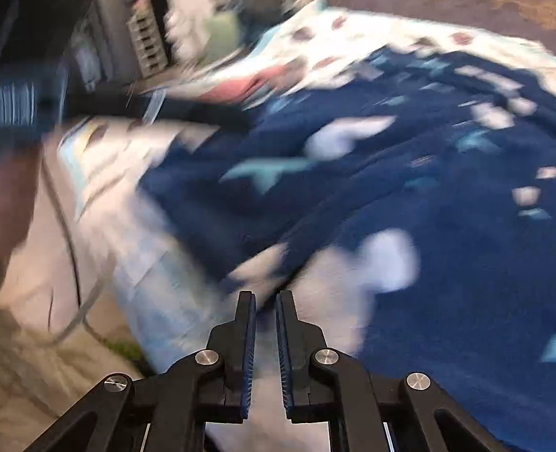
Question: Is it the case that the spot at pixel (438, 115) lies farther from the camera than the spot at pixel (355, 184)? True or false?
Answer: true

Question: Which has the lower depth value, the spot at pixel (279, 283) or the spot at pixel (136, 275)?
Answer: spot at pixel (279, 283)

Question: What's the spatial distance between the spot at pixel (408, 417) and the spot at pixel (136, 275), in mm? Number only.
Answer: 186

